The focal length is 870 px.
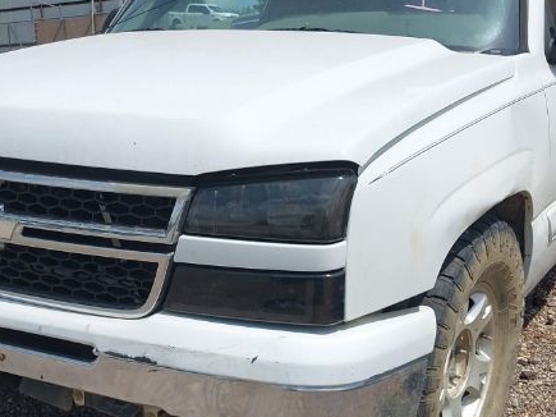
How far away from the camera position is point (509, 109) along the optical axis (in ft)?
9.58

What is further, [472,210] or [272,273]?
[472,210]

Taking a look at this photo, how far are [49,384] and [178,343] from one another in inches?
19.6

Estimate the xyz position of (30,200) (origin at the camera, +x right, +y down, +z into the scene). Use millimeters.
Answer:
(-669, -24, 2288)

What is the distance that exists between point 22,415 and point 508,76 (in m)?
2.20

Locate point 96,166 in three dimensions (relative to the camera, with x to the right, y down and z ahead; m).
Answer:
(-0.46, -0.11, 2.18)

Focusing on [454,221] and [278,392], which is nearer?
[278,392]

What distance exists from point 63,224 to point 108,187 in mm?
178

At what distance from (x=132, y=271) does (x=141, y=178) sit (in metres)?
0.24

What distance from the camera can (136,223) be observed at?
217 cm

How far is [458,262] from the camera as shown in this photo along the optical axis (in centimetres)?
252

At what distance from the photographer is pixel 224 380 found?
2061mm

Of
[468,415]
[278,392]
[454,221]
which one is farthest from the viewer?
[468,415]

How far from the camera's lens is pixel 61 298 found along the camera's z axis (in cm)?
228

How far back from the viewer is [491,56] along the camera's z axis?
3067mm

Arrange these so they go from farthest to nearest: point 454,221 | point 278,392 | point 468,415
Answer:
point 468,415, point 454,221, point 278,392

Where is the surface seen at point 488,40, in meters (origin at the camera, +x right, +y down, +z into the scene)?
(0.74, -0.59, 3.22)

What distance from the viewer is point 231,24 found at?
3589 mm

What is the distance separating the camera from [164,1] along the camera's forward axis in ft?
13.0

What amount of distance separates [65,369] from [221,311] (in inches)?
18.2

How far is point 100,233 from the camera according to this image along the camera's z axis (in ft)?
7.15

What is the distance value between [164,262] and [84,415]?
1550 mm

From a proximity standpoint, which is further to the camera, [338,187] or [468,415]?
[468,415]
